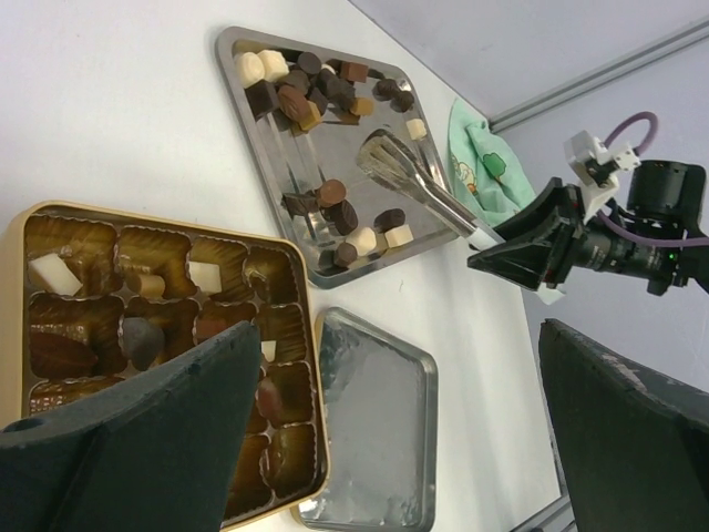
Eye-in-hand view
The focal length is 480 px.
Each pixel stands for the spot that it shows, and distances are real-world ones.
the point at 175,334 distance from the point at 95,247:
6.5 cm
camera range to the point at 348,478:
41.7 cm
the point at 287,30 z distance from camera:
52.7 cm
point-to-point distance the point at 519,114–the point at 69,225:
90.2 cm
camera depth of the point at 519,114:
96.5 cm
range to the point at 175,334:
30.0 cm
